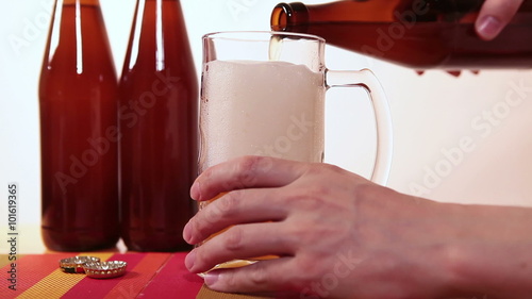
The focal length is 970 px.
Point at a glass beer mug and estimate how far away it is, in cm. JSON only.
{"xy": [276, 100], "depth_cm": 65.4}
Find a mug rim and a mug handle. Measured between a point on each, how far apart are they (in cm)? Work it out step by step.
Mug rim: at (259, 34), depth ≈ 65.9 cm
Mug handle: at (379, 114), depth ≈ 72.6 cm
Offset across the image ≈ 10.4 cm
Depth offset = 72.6 - 65.9 = 6.7 cm
Total distance = sqrt(offset across the image^2 + depth offset^2) = sqrt(10.4^2 + 6.7^2) = 12.4 cm
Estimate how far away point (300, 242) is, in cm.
58.8
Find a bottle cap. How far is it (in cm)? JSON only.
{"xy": [104, 269], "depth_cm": 67.2}
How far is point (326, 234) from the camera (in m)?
0.587
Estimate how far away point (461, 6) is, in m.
0.810
